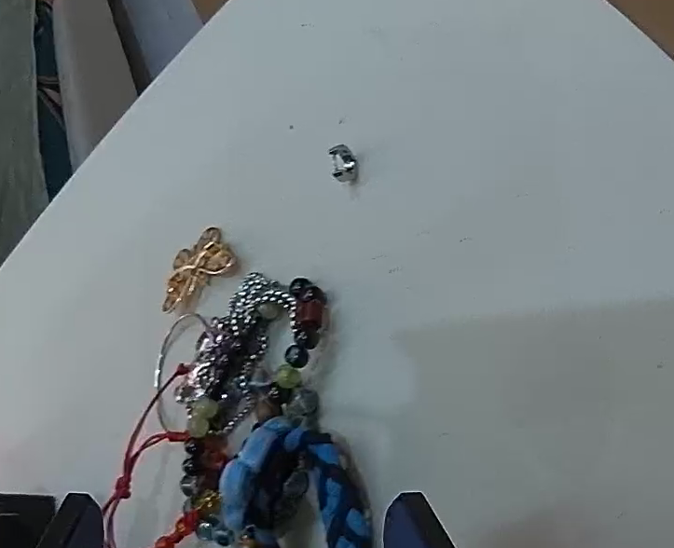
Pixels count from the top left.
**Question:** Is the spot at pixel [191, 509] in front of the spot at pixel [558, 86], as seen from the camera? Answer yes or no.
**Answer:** no

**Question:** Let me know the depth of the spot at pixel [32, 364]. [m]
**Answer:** Estimated at 0.305 meters.

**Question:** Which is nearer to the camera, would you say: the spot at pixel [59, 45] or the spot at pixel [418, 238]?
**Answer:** The spot at pixel [418, 238], by the look of it.

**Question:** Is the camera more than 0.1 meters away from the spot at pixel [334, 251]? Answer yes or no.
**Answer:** yes

